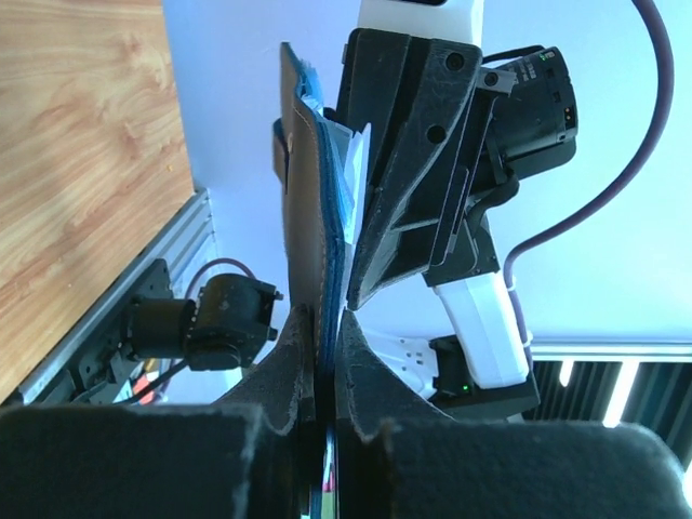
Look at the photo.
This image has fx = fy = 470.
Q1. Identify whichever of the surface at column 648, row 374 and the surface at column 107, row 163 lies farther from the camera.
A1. The surface at column 648, row 374.

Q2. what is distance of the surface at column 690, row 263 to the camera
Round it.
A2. 75 centimeters.

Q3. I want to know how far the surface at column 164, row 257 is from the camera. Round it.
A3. 57 centimeters.

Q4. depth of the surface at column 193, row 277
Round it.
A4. 67 centimeters.

